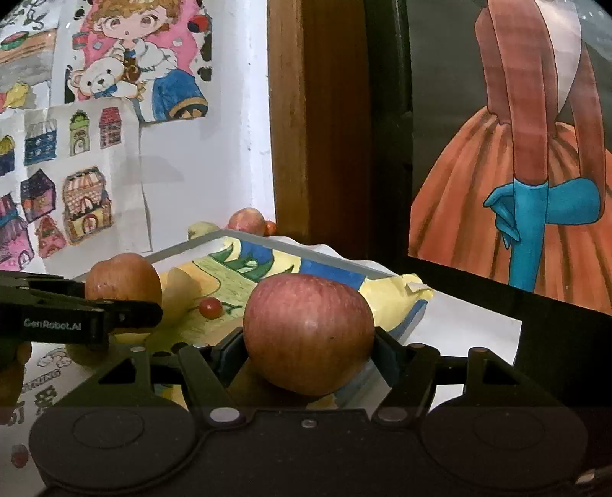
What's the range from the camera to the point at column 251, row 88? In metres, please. 0.452 m
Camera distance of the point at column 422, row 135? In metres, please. 0.491 m
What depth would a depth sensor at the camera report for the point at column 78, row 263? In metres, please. 0.318 m
